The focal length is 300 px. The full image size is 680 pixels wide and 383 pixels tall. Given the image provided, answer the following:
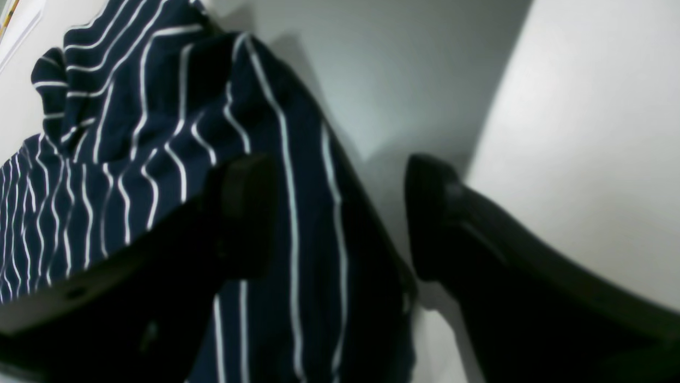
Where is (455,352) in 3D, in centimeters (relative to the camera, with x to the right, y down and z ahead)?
(4.2, 5.9, 10.9)

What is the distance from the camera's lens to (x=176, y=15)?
0.174 metres

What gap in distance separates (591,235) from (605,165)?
2.4 cm

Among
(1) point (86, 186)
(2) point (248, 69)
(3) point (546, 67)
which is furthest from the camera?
(1) point (86, 186)

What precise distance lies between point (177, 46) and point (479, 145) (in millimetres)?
165

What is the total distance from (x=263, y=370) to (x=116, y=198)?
6.41 inches

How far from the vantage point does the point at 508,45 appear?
12.0cm

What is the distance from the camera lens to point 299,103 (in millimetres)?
155

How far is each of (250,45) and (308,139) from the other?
64mm

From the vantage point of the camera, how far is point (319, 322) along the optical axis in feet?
0.423

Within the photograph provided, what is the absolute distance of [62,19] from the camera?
329mm

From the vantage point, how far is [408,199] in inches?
4.03

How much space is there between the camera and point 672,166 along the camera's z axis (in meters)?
0.092

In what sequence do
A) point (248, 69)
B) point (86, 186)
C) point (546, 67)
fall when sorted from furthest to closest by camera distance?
point (86, 186) → point (248, 69) → point (546, 67)

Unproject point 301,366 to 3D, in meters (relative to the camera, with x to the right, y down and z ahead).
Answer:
(-0.017, 0.076, 0.129)

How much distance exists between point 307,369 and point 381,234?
66mm

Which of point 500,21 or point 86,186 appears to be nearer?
point 500,21

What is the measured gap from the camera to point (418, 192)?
95 millimetres

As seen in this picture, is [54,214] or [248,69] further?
[54,214]

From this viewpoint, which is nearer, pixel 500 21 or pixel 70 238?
pixel 500 21

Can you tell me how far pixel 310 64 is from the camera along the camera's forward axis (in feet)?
0.530

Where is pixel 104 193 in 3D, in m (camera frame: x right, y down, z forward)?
(-0.174, 0.002, 0.217)
